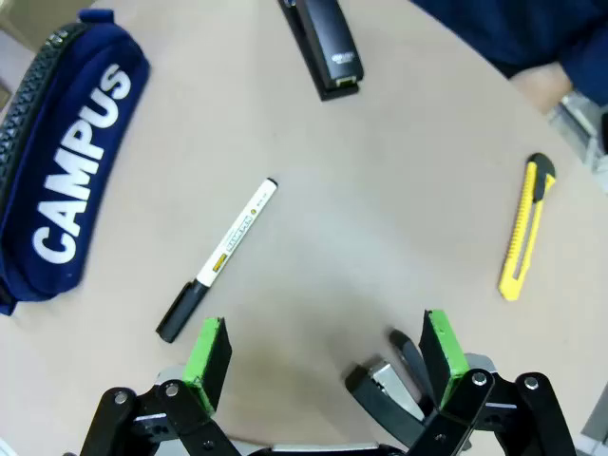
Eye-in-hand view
Query: the depth at the spot at (62, 348) in millimeters?
Result: about 219 millimeters
Query: I'm trying to tell which is farther from the camera, the spot at (231, 177) or the spot at (600, 240).
Result: the spot at (600, 240)
Query: I'd like the distance from the camera to the spot at (54, 13). I need it in millimeters.
Result: about 212 millimeters
Query: Please estimate how far the spot at (600, 240) lies from the spot at (54, 13). I need it in millimeters.
Result: about 605 millimeters
Query: In this picture, how far from the camera is the spot at (550, 151) in millimeters?
Result: about 285 millimeters
Query: I'd like the distance from the camera to the spot at (196, 106). I need it in millimeters.
Result: about 249 millimeters
Query: Distance of the spot at (90, 61) from the lens in millimeters?
Result: about 183 millimeters
